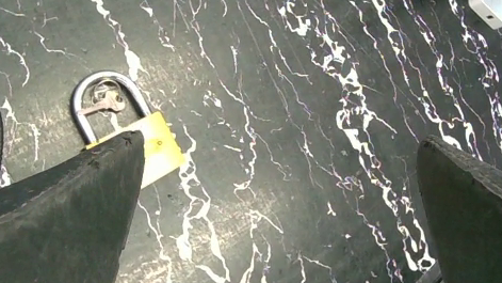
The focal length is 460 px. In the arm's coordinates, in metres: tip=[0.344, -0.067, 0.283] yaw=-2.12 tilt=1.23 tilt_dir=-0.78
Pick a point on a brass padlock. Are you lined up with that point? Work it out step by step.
Brass padlock: at (163, 157)
Where the gripper would land if lowered vertically: (98, 188)
Offset right in the image ≈ 0.045 m
Offset up in the image ≈ 0.026 m
Image right, in the arm's axes = (cos(yaw), sin(yaw)) = (cos(-2.12), sin(-2.12)) = (-0.522, -0.853)
Image up, in the arm's axes = (-sin(yaw), cos(yaw)) = (0.853, -0.522)
Move = offset right × image right + offset up × image up = 0.045 × (-0.522, -0.853) + 0.026 × (0.853, -0.522) = (-0.001, -0.052) m
New position = tip + move = (0.344, -0.067) + (-0.001, -0.052) = (0.343, -0.119) m
Length of the move = √((-0.001)² + (-0.052)²) = 0.052 m
Lined up (within 0.02 m)? 0.052 ≥ 0.02, so no
